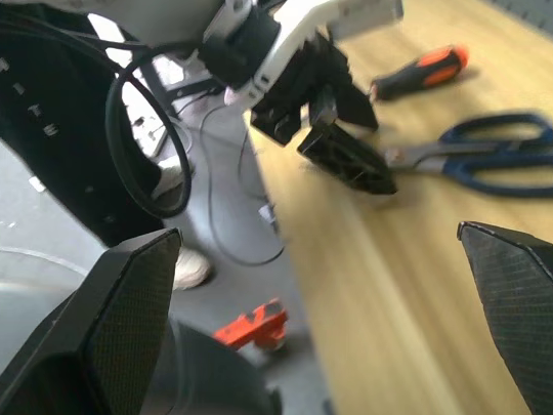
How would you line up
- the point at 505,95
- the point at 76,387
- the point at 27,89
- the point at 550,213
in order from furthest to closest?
1. the point at 27,89
2. the point at 505,95
3. the point at 550,213
4. the point at 76,387

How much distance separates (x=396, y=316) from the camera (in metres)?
0.20

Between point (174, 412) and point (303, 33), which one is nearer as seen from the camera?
point (303, 33)

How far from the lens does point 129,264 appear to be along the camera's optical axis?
76 millimetres

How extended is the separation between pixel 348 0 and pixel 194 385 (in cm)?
28.7

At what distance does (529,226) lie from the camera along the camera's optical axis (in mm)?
208

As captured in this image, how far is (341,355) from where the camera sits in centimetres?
20.4

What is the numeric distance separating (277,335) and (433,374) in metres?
0.68

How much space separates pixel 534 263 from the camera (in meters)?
0.07

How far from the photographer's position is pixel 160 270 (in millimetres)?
90

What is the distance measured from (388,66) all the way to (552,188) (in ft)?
0.59

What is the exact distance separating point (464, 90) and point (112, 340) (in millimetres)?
305

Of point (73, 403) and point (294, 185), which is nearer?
point (73, 403)

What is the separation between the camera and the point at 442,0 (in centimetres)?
39.0

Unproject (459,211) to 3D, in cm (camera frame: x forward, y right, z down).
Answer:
(23.0, 10.7, 0.2)

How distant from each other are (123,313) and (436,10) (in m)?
0.41

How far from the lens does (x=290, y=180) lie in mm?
282

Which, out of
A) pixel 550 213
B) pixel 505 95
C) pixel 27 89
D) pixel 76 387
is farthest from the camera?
pixel 27 89

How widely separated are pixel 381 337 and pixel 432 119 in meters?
0.16

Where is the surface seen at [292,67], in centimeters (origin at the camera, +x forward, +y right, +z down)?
(23.1, 1.0, -8.2)

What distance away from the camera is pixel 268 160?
0.30 metres

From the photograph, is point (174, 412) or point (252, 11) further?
point (174, 412)

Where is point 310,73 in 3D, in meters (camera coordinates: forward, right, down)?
(0.238, 0.021, -0.080)
